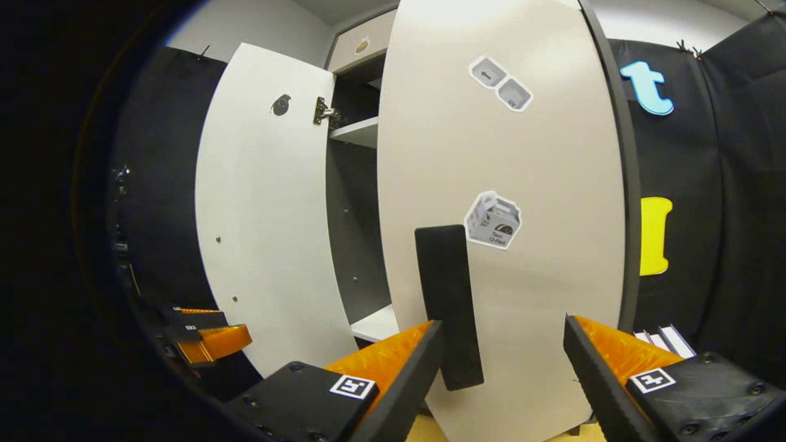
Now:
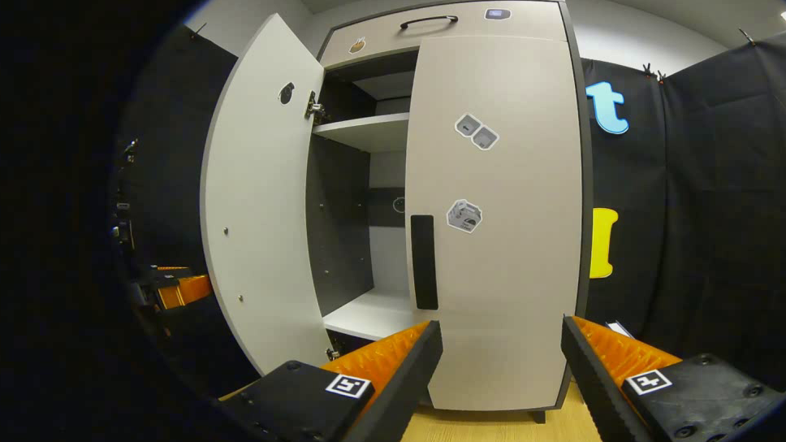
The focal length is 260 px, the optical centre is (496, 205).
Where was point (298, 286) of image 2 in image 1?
[321, 294]
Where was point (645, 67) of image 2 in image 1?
[680, 44]
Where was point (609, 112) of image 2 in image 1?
[650, 92]
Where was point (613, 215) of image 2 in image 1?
[667, 205]
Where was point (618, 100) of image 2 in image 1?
[658, 79]
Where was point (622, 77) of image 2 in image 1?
[658, 56]
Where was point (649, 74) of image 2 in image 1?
[685, 51]
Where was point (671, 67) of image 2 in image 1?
[705, 43]
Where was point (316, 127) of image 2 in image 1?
[332, 132]
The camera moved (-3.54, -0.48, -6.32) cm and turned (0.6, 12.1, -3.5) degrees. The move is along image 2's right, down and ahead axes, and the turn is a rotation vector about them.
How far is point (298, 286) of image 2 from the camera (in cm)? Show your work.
Same point in image 1: (321, 294)
Lens distortion: too large to triangulate
Depth ≈ 35.7 cm
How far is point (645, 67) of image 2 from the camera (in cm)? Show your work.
Same point in image 1: (680, 44)
Lens distortion: too large to triangulate
Depth ≈ 101.9 cm
